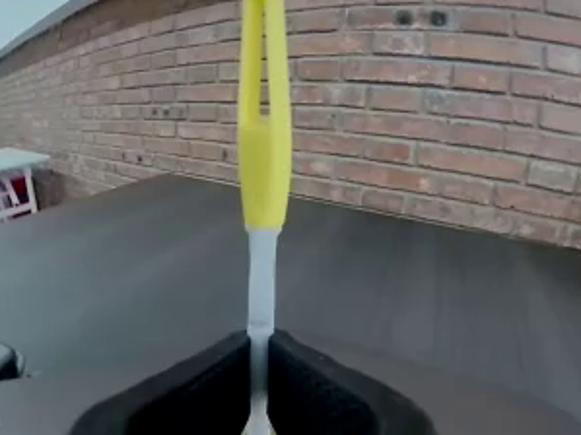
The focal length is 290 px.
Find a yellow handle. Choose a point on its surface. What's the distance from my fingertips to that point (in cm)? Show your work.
Where the fingertips would meet: at (246, 321), depth ≈ 10.7 cm
Yellow handle: at (265, 142), depth ≈ 10.0 cm
Ahead = object depth − fingertip depth = 10.0 − 10.7 = -0.7 cm
Right of the fingertips ≈ 0.7 cm
Down from the fingertips ≈ -6.7 cm
Straight-line distance = √(ahead² + right² + down²) = √((-0.7)² + 0.7² + (-6.7)²) = 6.8 cm
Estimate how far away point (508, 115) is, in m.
0.486
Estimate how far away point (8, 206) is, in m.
1.239
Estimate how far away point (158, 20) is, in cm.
87.4
